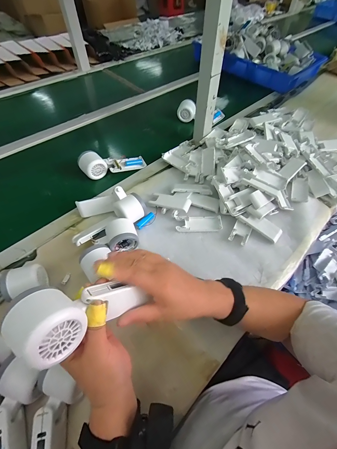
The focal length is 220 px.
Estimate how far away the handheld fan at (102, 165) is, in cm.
59.3
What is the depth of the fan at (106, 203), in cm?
50.0
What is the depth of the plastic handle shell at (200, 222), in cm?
51.7
